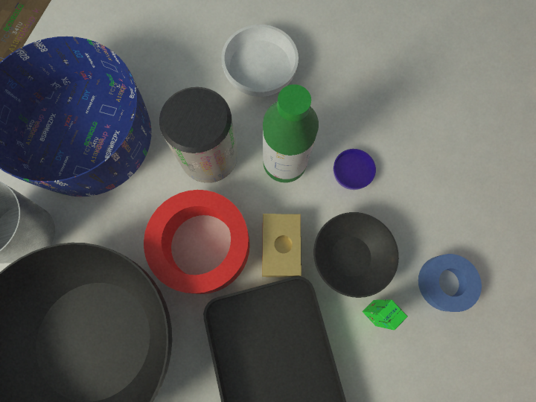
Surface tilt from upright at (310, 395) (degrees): 90
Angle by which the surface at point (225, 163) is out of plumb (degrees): 0
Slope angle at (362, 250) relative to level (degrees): 0
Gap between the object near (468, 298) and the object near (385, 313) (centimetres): 4.8
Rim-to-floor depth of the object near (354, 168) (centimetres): 0.9
